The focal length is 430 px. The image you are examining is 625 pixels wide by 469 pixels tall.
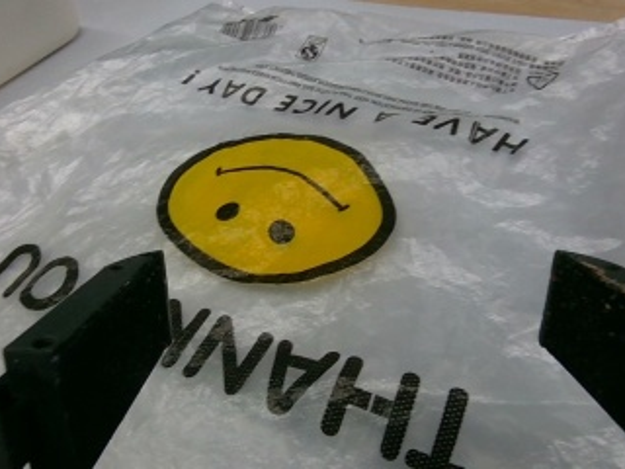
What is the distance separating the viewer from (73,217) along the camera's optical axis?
22.3 cm

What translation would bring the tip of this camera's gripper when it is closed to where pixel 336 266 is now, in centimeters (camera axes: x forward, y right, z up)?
(7.3, 0.1, -0.8)

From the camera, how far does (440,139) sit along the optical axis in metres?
0.23

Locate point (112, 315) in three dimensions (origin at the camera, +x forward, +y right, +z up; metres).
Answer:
(0.072, -0.034, -0.014)

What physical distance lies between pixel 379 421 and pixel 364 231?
0.274 feet

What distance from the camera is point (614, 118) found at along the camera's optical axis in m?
0.23

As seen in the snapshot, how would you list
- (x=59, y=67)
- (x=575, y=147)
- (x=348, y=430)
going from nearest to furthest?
(x=348, y=430)
(x=575, y=147)
(x=59, y=67)

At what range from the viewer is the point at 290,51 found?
312 millimetres

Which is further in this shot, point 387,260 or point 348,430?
point 387,260

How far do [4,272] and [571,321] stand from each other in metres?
0.23

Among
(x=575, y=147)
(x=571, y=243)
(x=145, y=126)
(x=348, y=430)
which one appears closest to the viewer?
(x=348, y=430)

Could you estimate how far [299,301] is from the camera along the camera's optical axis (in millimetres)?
175

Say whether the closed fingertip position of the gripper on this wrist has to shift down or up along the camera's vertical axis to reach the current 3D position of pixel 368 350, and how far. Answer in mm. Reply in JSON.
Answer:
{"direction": "down", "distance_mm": 37}

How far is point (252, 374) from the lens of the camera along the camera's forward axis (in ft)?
0.52

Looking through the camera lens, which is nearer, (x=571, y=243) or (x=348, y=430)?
(x=348, y=430)

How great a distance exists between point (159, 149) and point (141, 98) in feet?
0.21

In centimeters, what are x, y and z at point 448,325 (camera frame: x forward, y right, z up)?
(16.2, 5.2, -3.5)

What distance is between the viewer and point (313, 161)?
23.2cm

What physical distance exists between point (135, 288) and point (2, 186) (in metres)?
0.23

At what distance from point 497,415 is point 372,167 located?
0.429ft

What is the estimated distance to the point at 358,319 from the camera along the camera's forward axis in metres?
0.17

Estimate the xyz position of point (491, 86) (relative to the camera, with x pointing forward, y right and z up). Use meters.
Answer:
(0.256, 0.109, 0.090)

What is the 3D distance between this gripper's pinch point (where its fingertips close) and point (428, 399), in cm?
6.7

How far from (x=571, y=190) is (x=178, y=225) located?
7.48 inches

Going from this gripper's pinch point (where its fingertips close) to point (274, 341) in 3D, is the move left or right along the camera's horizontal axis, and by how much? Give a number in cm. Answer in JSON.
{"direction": "left", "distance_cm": 2.4}

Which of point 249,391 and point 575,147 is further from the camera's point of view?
point 575,147

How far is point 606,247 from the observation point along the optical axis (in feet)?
0.58
